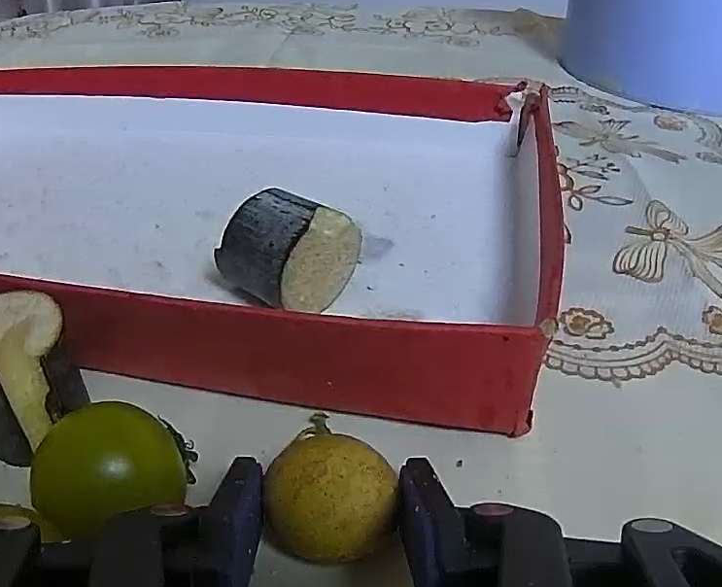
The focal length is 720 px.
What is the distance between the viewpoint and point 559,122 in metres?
0.394

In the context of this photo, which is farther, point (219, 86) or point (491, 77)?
point (491, 77)

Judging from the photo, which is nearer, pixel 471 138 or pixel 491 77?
pixel 471 138

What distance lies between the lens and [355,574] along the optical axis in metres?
0.142

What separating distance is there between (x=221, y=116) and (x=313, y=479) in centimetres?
25.7

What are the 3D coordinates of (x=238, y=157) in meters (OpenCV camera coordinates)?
(-0.056, -0.063, 0.330)

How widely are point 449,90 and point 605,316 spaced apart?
14.4cm

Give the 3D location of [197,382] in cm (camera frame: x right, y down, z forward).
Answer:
(-4.5, 2.5, 19.7)

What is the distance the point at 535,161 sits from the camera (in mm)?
284

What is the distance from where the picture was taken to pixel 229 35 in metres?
0.535

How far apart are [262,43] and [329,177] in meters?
0.252

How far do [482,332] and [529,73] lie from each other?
0.361 metres

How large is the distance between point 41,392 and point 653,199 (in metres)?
0.267

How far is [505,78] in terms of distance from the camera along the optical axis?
1.539 ft

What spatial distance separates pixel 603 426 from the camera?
0.195 meters

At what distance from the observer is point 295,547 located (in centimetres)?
13.7

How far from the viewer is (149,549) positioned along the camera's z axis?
3.23 inches

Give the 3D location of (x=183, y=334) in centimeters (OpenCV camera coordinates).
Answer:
(-4.6, 1.1, 18.6)

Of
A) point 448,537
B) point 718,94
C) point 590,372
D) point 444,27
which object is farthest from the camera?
point 444,27

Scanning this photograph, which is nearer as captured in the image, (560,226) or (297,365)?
(297,365)

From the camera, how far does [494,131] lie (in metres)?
0.333

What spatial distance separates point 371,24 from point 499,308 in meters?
0.414

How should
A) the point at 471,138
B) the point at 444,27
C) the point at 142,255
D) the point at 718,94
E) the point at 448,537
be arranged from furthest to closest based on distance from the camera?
the point at 444,27 > the point at 718,94 > the point at 471,138 > the point at 142,255 > the point at 448,537
